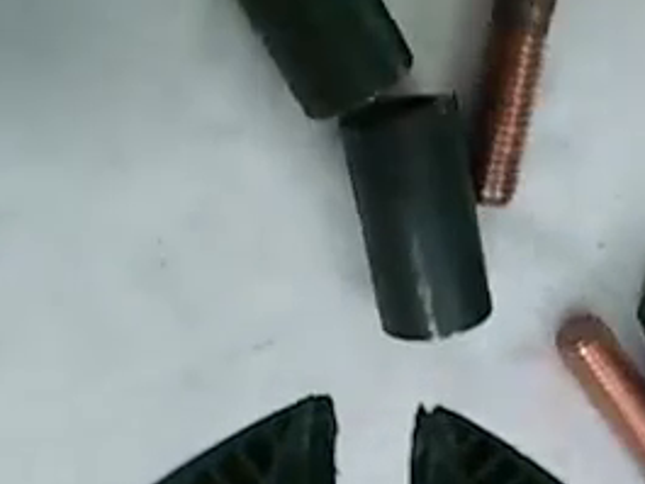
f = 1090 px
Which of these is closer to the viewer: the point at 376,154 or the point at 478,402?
the point at 376,154
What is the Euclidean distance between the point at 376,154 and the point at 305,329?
3.2 cm
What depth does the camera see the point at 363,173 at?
15.5 cm
